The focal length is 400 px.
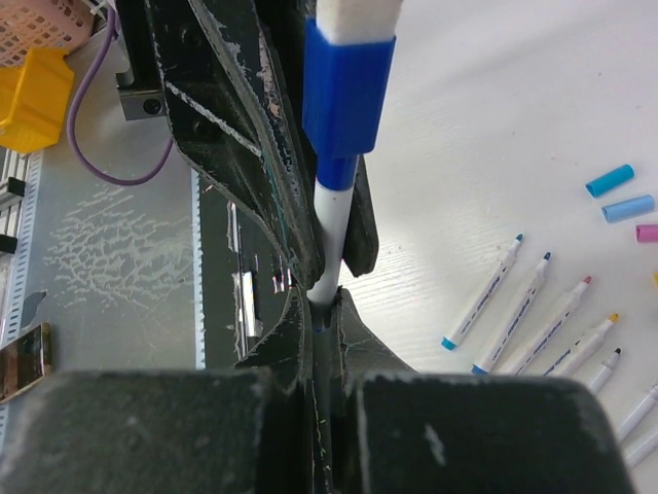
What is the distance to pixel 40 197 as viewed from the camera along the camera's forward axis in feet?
2.171

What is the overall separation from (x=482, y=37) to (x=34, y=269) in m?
0.688

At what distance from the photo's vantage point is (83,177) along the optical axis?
0.623 m

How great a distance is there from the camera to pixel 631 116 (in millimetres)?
317

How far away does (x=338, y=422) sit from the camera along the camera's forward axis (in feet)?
0.168

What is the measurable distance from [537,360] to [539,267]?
0.071 m

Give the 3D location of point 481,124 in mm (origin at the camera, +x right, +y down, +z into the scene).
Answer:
(142, -115, 371)

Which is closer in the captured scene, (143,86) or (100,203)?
(143,86)

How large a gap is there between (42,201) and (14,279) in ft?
0.433

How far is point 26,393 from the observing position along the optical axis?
0.523 metres

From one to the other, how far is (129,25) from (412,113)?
0.323m

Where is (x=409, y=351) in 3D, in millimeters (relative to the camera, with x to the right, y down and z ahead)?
(69, 88, 344)

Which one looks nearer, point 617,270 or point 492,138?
point 617,270

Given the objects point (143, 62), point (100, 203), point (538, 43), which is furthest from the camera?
point (100, 203)

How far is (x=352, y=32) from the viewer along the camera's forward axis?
6.3cm

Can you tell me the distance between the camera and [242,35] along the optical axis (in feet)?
0.301

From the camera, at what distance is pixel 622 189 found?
1.005 feet

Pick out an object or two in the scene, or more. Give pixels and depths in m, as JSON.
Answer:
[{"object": "pink cap", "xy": [646, 233], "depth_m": 0.286}, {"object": "blue cap", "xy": [348, 95], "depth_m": 0.071}]
